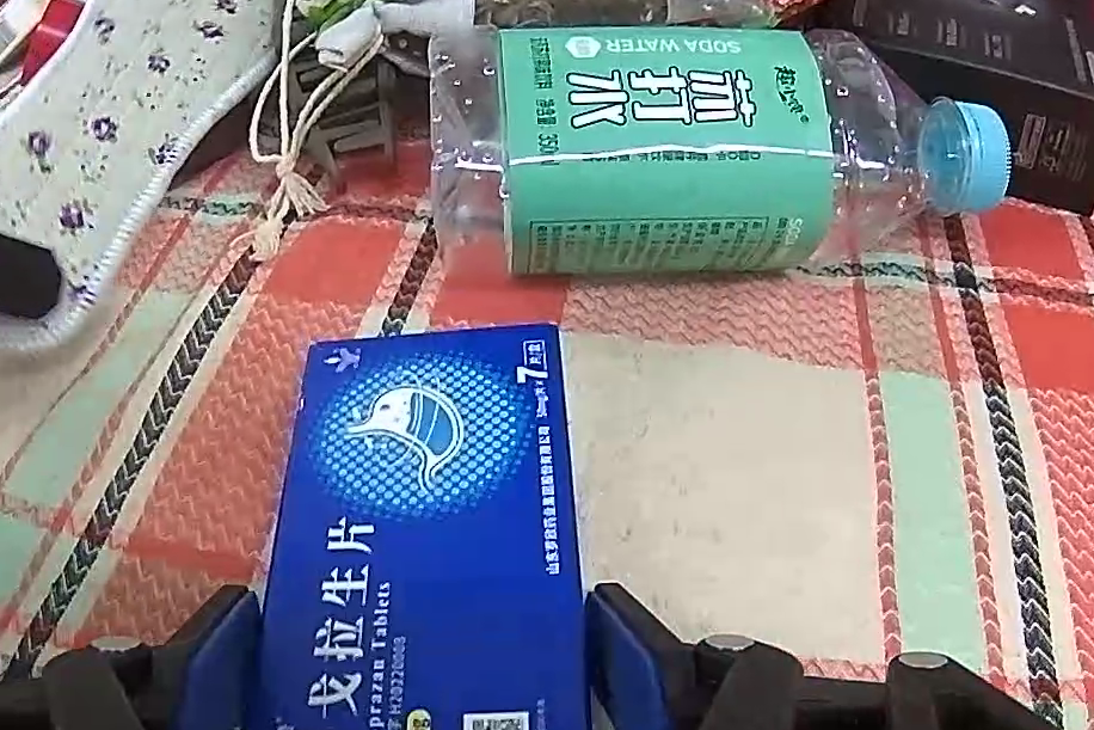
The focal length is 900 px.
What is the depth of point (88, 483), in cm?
20.4
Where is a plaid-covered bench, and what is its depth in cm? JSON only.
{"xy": [940, 477], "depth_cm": 17.3}
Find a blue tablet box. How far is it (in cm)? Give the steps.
Pixel: (426, 572)
Edge pixels: (261, 592), (583, 586)
Span in the image = sqrt((583 - 261)^2 + (592 - 586)^2) = 322 px
Real span: about 4.8 cm
Distance from the camera = focal length * real span / span in the image = 900 * 4.8 / 322 = 13.4 cm
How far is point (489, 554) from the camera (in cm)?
13.2
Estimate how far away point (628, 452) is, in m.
0.19
